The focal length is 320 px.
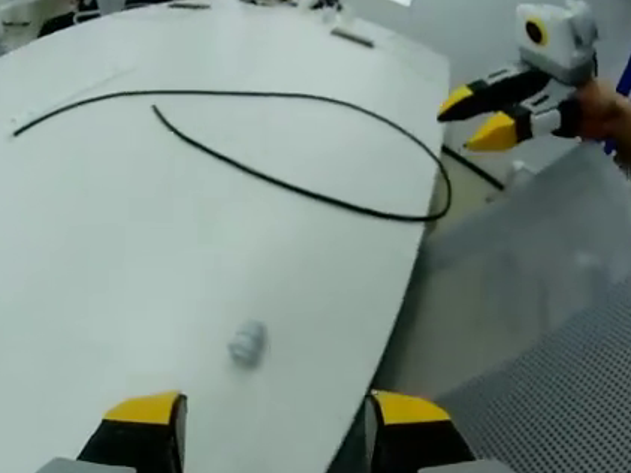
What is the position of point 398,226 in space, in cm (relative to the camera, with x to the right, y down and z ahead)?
(9.8, -1.2, 36.7)

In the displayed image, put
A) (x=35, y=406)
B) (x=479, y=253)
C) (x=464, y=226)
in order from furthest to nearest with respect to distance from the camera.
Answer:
1. (x=464, y=226)
2. (x=479, y=253)
3. (x=35, y=406)

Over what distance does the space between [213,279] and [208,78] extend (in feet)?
1.337

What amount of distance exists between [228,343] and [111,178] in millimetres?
221

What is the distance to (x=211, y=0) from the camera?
1.073 metres

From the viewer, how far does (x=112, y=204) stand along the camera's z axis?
26.7 centimetres

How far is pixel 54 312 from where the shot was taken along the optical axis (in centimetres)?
18.4

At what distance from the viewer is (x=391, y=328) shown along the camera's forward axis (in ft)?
0.901

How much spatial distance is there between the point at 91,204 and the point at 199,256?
0.433 ft

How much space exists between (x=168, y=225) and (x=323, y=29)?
3.599ft

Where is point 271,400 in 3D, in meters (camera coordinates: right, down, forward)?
(-0.029, 0.117, 0.204)

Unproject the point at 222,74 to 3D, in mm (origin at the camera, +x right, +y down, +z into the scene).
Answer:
(-163, -303, 514)

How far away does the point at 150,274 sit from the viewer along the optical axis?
0.236 m

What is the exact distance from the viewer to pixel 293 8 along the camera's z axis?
4.159ft

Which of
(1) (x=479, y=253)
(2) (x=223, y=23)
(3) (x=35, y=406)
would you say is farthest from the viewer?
(2) (x=223, y=23)

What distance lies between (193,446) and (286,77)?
23.97 inches

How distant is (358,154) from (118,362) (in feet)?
1.278

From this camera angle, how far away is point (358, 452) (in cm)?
19.9

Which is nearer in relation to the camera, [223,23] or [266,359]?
[266,359]

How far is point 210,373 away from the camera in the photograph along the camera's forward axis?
0.665 ft

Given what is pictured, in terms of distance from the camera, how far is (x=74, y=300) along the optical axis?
0.197m

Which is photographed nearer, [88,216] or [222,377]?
[222,377]
